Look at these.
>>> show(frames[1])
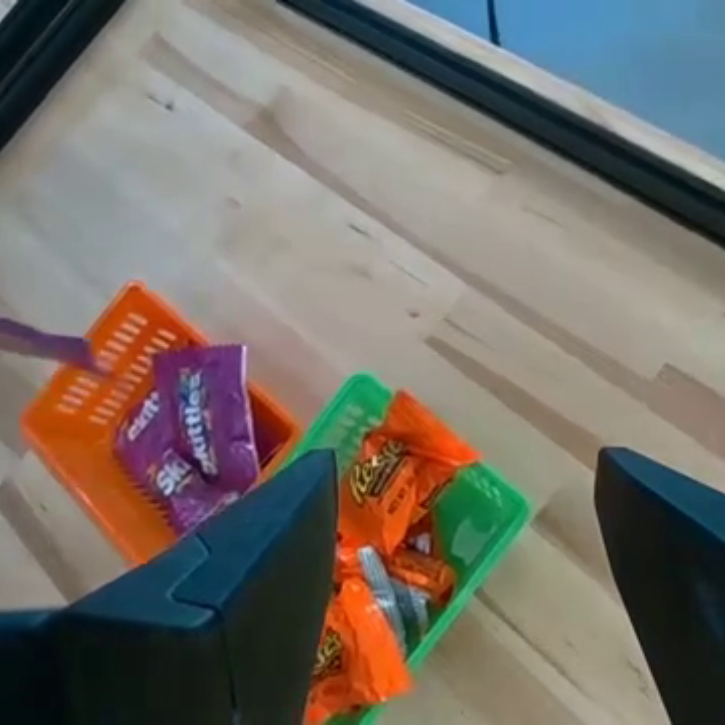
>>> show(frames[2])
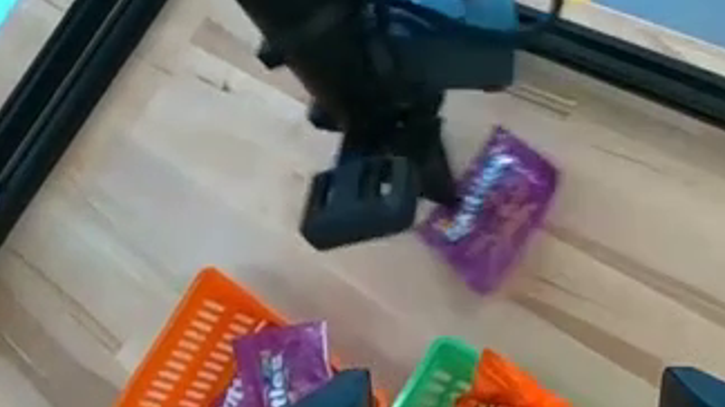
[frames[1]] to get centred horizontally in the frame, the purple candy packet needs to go right.
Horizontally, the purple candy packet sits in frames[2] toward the right.
